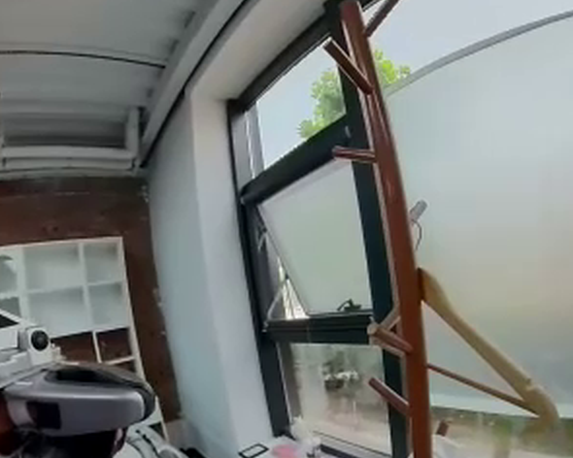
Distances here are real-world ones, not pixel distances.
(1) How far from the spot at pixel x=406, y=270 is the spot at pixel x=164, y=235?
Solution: approximately 218.1 centimeters
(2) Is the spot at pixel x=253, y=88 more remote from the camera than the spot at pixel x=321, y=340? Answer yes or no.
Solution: yes
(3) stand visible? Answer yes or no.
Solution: yes
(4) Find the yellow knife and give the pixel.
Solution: can't see any yellow knife
